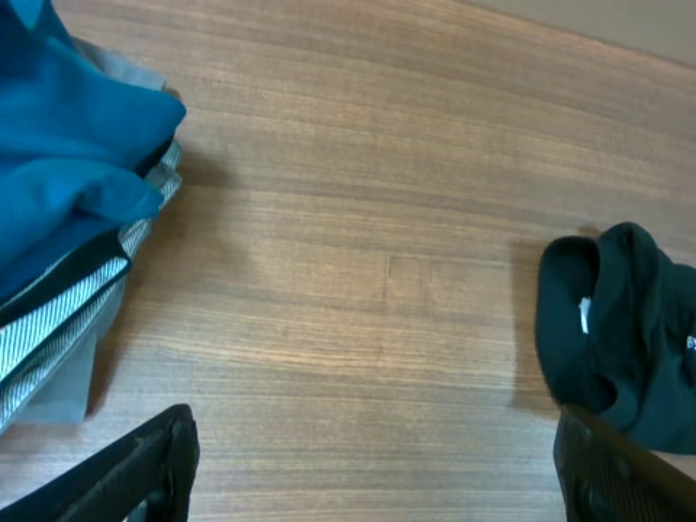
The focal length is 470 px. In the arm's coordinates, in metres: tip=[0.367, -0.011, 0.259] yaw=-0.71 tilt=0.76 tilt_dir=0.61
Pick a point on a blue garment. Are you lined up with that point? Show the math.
Blue garment: at (36, 131)
Spot straight below the gripper: (294, 402)
Error right in the image ≈ -0.138 m
Error up in the image ≈ 0.127 m
Image right, in the arm's axes = (cos(yaw), sin(yaw)) = (cos(-0.71), sin(-0.71)) = (0.758, -0.652)
Image up, in the arm's axes = (-sin(yaw), cos(yaw)) = (0.652, 0.758)
Move = error right * image right + error up * image up = -0.138 * (0.758, -0.652) + 0.127 * (0.652, 0.758) = (-0.022, 0.186) m
New position = tip + move = (0.367, -0.011) + (-0.022, 0.186) = (0.345, 0.175) m
Length of the move = sqrt((-0.022)^2 + 0.186^2) = 0.187 m
Lined up (within 0.02 m)? 0.187 >= 0.02, so no
